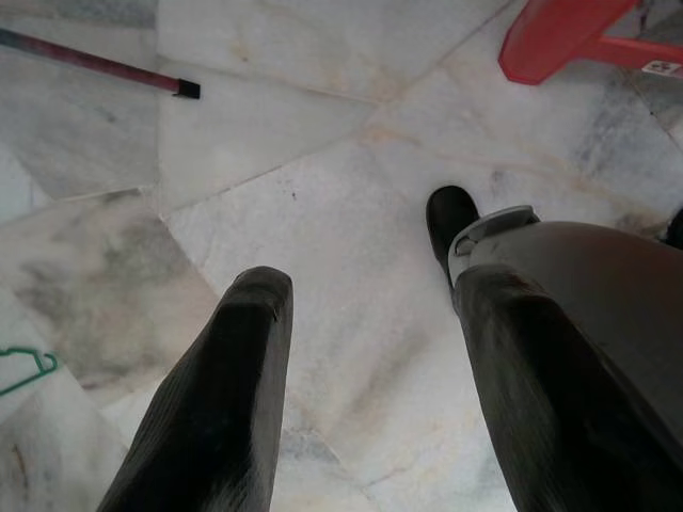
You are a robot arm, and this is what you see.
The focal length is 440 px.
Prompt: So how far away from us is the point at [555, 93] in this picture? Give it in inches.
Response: 22.6 inches

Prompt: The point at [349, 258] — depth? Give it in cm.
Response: 63.5 centimeters

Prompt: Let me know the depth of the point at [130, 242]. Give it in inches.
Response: 26.5 inches

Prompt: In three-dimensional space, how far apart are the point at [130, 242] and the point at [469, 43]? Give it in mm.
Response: 573 millimeters

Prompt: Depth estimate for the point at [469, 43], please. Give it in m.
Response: 0.578 meters

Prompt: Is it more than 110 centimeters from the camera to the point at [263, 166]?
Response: No

